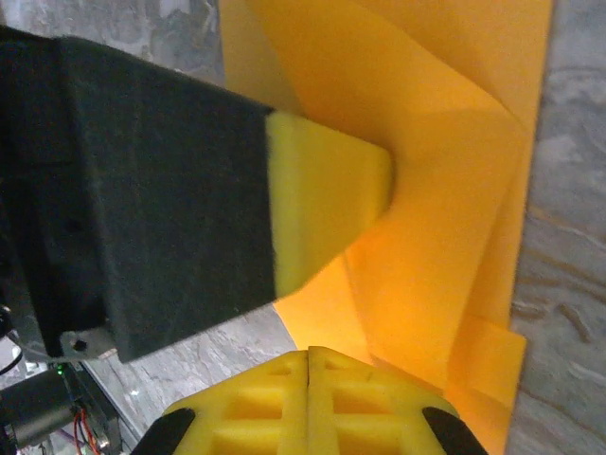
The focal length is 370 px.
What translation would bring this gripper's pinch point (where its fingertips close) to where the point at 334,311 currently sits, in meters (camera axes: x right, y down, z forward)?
(0.009, -0.009, 0.024)

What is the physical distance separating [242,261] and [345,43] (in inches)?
2.46

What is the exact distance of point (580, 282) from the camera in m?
0.07

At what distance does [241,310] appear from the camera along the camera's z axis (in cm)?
7.1

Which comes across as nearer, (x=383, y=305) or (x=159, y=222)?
(x=159, y=222)

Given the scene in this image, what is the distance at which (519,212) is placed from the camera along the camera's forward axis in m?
0.07

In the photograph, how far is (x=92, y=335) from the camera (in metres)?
0.07

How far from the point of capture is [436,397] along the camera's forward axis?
0.07m

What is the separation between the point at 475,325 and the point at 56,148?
0.09 m

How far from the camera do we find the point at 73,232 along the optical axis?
7.0cm

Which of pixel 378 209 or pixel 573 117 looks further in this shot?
pixel 378 209

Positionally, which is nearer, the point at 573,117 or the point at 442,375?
the point at 573,117

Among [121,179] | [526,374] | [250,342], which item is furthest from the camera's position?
[250,342]

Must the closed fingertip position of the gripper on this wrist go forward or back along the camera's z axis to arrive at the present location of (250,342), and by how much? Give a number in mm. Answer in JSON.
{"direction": "forward", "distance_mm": 62}

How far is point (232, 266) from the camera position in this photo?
0.221 ft

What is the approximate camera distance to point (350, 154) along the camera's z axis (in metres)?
0.07

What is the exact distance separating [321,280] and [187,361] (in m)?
0.12

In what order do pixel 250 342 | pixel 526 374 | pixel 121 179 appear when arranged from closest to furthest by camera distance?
pixel 121 179 → pixel 526 374 → pixel 250 342

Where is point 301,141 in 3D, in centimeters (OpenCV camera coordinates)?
(0.0, -1.5, 6.3)

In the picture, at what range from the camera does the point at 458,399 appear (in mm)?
94

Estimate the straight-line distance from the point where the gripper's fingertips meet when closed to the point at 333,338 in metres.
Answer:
0.03

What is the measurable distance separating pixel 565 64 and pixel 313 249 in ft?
0.18

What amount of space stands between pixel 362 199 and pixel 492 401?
0.06 m

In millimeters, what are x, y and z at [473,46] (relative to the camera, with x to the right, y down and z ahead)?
(34, -36, 74)

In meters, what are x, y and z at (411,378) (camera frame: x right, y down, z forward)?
(0.030, 0.042, 0.102)

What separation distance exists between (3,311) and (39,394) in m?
0.38

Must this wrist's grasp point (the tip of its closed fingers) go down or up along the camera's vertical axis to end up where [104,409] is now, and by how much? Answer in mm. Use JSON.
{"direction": "down", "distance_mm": 135}
